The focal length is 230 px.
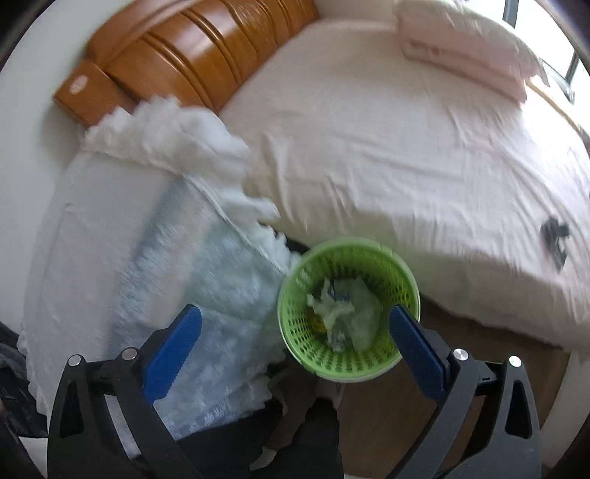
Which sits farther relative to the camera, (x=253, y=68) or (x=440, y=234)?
(x=253, y=68)

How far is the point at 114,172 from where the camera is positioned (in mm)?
235

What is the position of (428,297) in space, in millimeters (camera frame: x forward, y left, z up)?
(508, -349, -142)

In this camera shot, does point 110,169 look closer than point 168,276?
No

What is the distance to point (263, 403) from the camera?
1.955ft

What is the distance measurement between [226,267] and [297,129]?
47.0cm

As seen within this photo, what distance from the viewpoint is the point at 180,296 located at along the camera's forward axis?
22.8 centimetres

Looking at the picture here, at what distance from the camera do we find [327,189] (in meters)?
0.509

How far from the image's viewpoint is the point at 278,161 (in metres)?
0.558

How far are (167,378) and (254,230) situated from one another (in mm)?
279

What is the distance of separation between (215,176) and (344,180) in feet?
1.125

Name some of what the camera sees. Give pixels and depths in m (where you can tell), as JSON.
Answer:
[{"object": "green mesh trash basket", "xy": [346, 353]}, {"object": "white frilled cloth", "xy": [110, 206], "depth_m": 0.211}]

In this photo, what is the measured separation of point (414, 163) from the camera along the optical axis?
19.39 inches

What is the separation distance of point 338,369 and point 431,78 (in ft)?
3.393

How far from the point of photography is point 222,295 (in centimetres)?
29.8

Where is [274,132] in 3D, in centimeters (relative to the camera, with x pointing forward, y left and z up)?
(59.8, 5.8, 31.6)

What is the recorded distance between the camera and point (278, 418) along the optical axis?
67.0 centimetres

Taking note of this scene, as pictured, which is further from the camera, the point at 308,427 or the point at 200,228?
the point at 308,427
